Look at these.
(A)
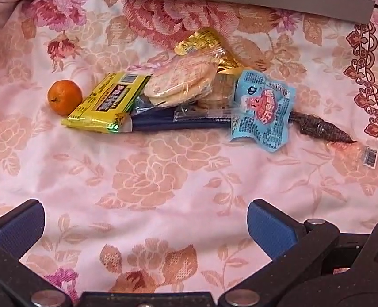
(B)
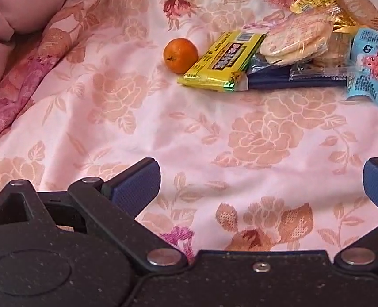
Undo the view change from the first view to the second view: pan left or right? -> right
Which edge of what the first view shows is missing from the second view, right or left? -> right
